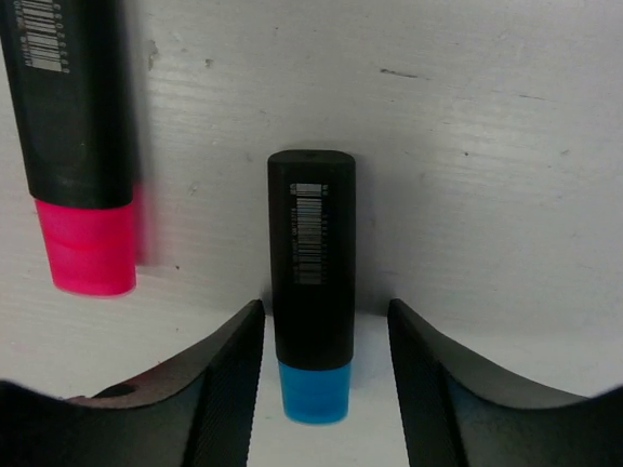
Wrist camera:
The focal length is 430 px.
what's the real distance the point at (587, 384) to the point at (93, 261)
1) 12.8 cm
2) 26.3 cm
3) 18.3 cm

3

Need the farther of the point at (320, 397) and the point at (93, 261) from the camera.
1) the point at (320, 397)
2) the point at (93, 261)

1

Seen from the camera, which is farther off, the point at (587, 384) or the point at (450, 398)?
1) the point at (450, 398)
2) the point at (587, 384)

2

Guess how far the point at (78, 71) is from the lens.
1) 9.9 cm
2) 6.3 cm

1

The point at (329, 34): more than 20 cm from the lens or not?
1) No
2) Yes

1

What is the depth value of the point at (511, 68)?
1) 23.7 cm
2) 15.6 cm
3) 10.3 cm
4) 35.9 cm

3

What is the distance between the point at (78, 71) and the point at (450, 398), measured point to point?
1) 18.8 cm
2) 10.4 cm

2

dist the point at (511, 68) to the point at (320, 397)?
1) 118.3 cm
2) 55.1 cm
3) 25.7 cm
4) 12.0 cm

4

